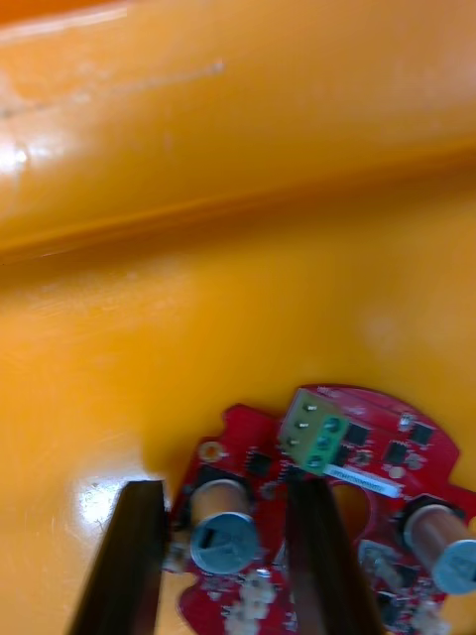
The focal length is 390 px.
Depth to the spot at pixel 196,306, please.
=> Somewhere near 10.0 centimetres.
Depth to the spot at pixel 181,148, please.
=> Somewhere near 9.1 centimetres.
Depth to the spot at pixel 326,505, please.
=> Somewhere near 8.9 centimetres.
